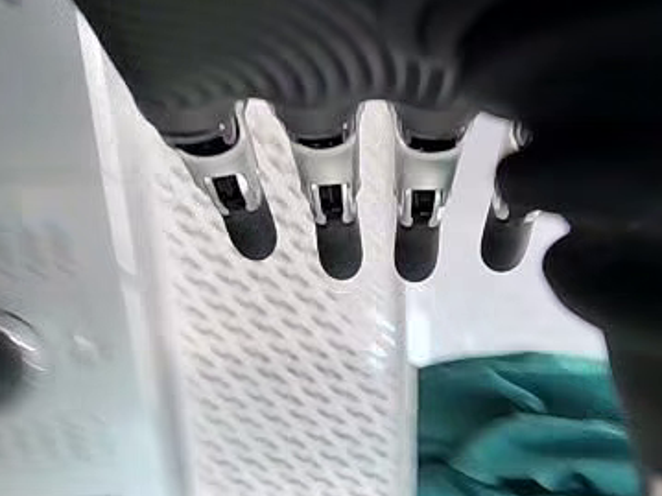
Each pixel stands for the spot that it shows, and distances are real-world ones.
Quick check: how far is the spot at [176, 415] from the spot at [61, 106]?
Answer: approx. 18.0 cm
i need the depth for the spot at [216, 321]
Answer: approx. 37.1 cm
From the camera's point of view, is the spot at [449, 176] more than 23 cm away?
Answer: no
What distance is there between the spot at [212, 426] and the spot at [655, 183]?
Answer: approx. 36.5 cm
How far is the spot at [655, 183] from where the picture was taken?
Answer: approx. 6.0 cm
Let me check the distance from the spot at [216, 321] to the spot at [343, 330].
Answer: approx. 8.1 cm
What's the distance to the spot at [343, 330] from the camera position?
Answer: approx. 37.5 cm
How far does the camera sit from the spot at [61, 106]?
Answer: approx. 31.5 cm
